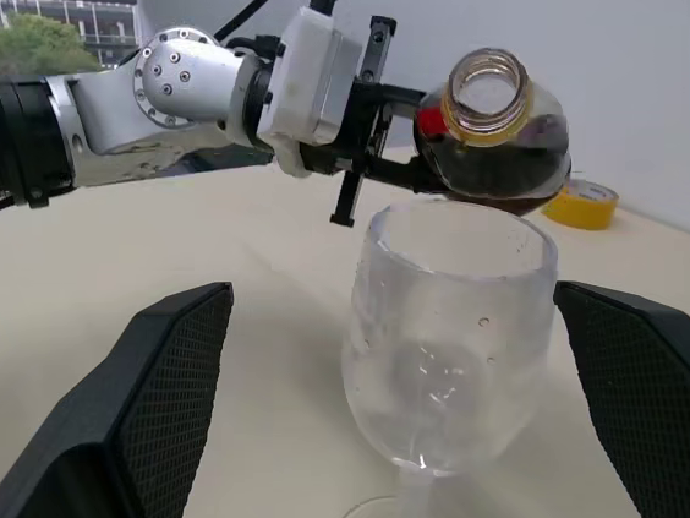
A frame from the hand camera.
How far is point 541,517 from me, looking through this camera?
253 millimetres
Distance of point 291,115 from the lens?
192 millimetres
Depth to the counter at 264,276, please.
432 millimetres
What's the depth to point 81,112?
254 millimetres
